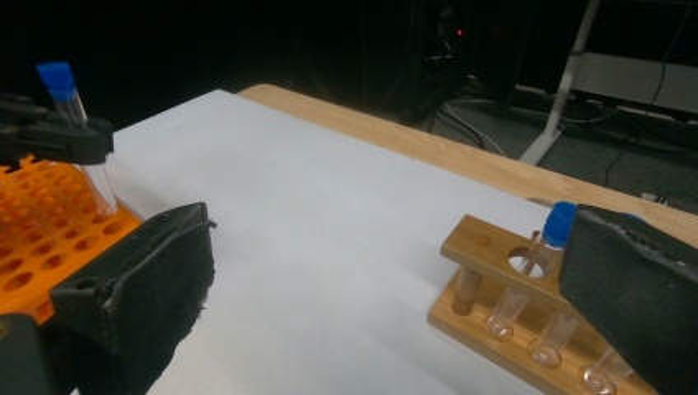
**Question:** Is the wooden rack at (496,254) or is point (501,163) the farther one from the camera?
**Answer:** point (501,163)

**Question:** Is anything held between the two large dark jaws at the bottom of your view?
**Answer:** No, there is nothing held between those two jaws.

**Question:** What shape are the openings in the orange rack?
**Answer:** Round

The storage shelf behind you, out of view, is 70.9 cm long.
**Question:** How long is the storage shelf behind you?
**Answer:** The storage shelf is 70.9 cm long.

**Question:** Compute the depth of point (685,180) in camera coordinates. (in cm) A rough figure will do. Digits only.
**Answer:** 137

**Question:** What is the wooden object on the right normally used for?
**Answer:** It is normally used for holding test tubes upright.

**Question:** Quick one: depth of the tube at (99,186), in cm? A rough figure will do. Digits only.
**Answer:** 27

